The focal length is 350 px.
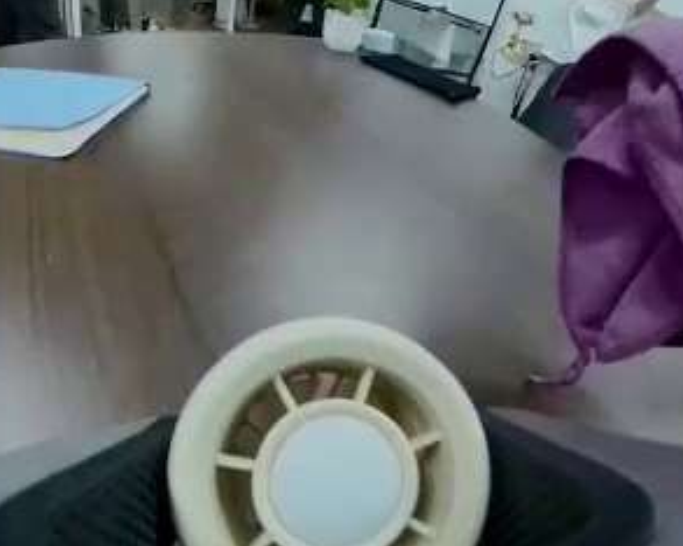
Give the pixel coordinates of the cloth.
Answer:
[681,204]

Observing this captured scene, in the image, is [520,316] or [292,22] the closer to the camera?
[520,316]

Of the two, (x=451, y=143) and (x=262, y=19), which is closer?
(x=451, y=143)

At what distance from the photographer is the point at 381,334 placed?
8.0cm

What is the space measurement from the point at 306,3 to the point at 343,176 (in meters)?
3.053

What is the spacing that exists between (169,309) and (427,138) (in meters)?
0.336

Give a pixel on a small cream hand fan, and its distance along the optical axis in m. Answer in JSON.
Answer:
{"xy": [332, 481], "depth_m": 0.066}

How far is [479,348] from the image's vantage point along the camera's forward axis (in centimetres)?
19.0

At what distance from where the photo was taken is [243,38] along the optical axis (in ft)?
1.734

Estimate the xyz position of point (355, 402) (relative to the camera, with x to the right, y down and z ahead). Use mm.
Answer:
(3, 28, 74)

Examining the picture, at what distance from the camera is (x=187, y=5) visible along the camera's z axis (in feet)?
11.959

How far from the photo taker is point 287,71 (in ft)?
1.436

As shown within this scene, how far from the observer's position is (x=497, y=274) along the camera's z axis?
0.241 meters

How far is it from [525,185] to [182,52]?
0.484 m

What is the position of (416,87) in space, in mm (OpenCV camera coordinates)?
(126, -304, 532)

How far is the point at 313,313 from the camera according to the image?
17.8 centimetres

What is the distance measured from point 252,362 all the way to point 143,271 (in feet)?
0.405

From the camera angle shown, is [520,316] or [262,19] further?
[262,19]

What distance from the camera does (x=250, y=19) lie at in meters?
3.550
